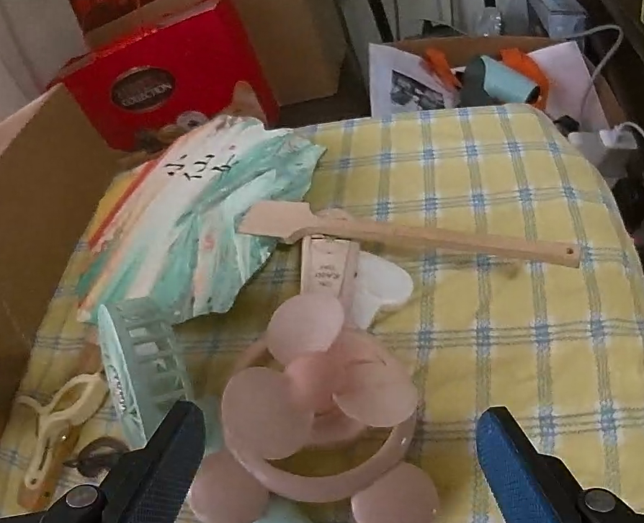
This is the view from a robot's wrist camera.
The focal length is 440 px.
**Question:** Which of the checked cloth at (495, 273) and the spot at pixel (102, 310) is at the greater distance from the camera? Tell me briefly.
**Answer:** The checked cloth at (495, 273) is the farther one.

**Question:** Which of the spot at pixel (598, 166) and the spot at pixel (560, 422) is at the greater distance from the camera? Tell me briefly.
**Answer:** The spot at pixel (598, 166) is the farther one.

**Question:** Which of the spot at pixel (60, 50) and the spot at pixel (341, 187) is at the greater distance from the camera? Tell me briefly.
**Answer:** The spot at pixel (60, 50) is the farther one.

